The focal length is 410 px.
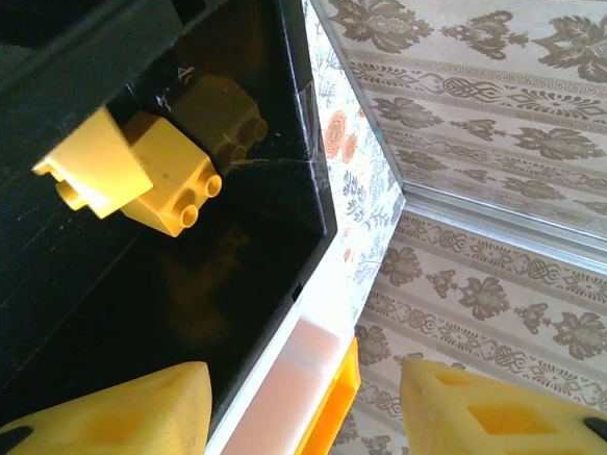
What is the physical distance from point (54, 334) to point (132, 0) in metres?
0.14

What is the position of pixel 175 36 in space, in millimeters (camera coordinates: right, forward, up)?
(-22, 70, 33)

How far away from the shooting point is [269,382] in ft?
0.83

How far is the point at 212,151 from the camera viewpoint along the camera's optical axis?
0.16 m

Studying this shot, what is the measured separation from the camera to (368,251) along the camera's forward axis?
543 millimetres

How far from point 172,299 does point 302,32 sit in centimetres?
11.0

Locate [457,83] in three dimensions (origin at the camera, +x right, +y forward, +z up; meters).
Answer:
(0.120, 0.317, 0.112)

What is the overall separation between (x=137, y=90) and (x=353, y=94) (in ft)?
0.73

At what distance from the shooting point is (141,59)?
0.215 feet

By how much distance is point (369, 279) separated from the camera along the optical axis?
23.70 inches

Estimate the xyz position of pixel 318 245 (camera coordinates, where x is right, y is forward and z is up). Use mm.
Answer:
(6, 165, -7)

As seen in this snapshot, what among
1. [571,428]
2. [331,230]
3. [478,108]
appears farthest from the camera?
[478,108]

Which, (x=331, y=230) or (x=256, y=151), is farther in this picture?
(x=331, y=230)

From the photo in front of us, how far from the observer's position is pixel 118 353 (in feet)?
0.49

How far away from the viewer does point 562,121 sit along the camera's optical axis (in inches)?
12.10

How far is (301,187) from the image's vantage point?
0.483ft

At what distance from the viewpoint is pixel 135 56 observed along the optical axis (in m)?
0.06

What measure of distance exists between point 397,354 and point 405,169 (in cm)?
29.1

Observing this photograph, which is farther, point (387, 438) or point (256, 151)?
point (387, 438)

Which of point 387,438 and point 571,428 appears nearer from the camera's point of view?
point 571,428

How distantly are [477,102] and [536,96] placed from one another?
50 millimetres

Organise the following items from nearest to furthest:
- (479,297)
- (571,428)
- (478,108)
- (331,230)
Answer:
(571,428) < (331,230) < (478,108) < (479,297)

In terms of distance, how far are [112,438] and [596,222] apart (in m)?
0.58
